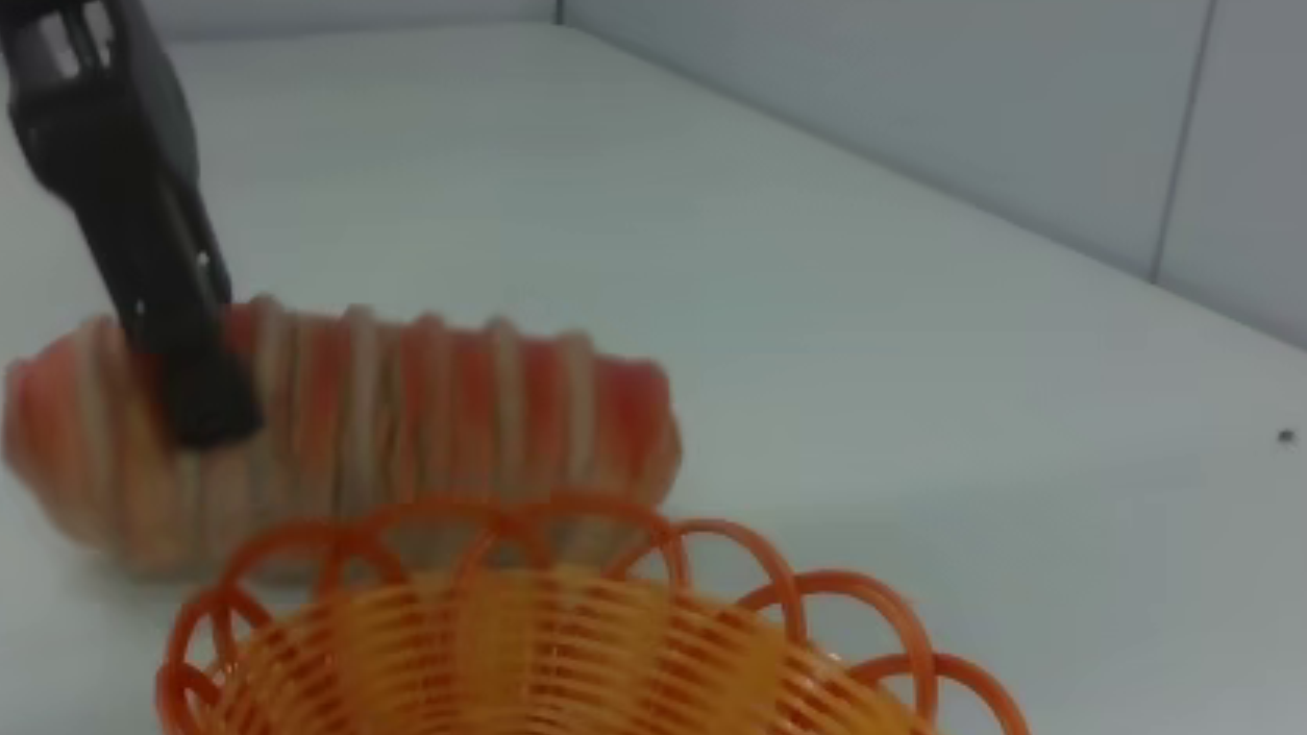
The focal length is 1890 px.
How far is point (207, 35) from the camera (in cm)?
85.1
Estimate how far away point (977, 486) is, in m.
0.471
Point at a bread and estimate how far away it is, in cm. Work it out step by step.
Location: (439, 414)
Opposite edges: (11, 464), (666, 387)
Size in pixels = sqrt((666 - 11)^2 + (464 - 387)^2) = 660 px
True size ≈ 13.7 cm
Depth = focal length * true size / size in pixels = 1890 * 13.7 / 660 = 39.2 cm
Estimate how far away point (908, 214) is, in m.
0.673
